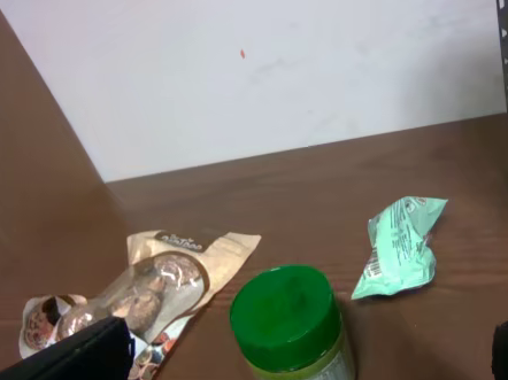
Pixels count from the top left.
If someone said the green-lidded jar is to the right of the mint packet at column 401, row 264 in this photo, would they be wrong? yes
When the mint packet at column 401, row 264 is pulled away from the green-lidded jar, which side of the mint packet at column 401, row 264 goes first, left or right? right
